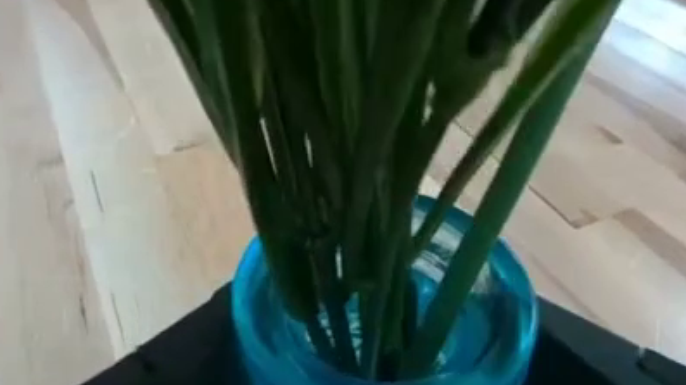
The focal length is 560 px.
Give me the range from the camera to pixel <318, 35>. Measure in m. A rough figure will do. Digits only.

0.06

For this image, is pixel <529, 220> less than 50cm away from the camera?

yes

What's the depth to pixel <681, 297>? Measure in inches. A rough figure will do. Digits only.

10

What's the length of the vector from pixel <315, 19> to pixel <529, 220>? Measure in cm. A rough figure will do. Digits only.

25

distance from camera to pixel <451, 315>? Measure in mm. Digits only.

83

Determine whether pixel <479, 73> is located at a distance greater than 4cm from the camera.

yes

